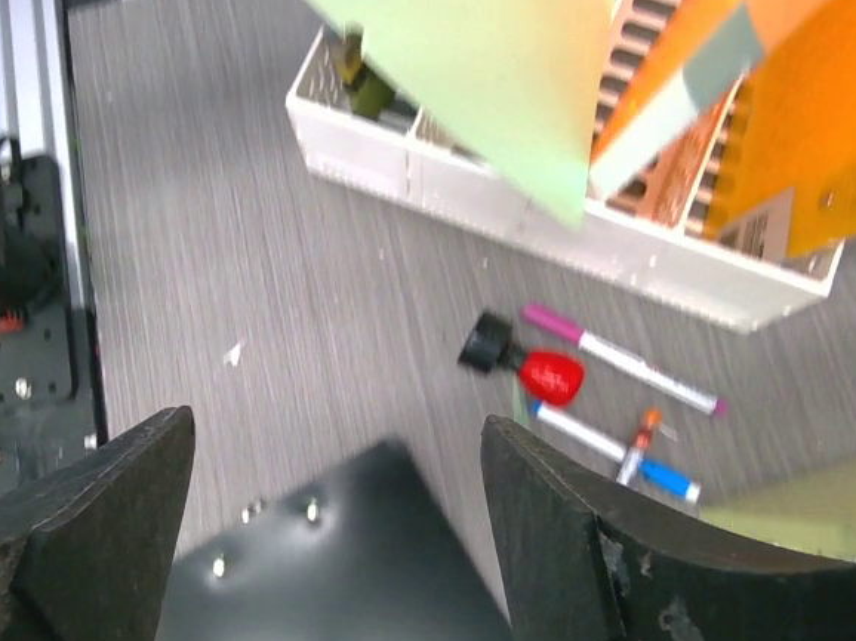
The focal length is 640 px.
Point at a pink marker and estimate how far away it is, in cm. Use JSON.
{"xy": [539, 316], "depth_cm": 43.1}
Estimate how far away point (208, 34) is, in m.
0.516
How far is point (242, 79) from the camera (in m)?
0.504
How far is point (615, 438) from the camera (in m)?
0.419
